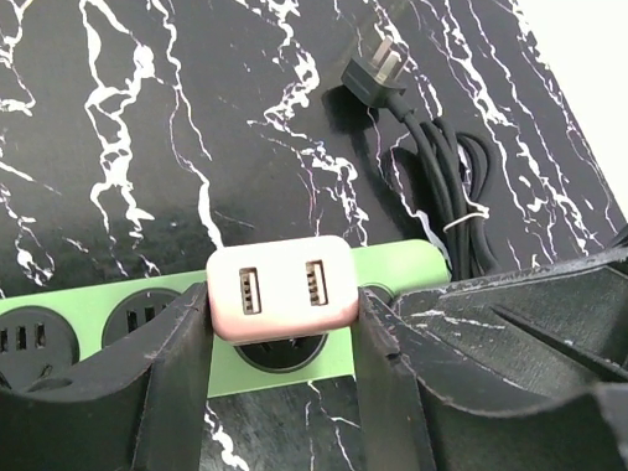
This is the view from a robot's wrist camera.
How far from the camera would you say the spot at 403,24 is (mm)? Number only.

380

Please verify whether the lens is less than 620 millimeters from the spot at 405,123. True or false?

true

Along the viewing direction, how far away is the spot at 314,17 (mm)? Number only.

343

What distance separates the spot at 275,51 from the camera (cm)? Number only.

32.0

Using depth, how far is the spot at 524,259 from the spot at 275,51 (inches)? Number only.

9.1

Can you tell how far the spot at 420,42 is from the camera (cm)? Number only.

38.1

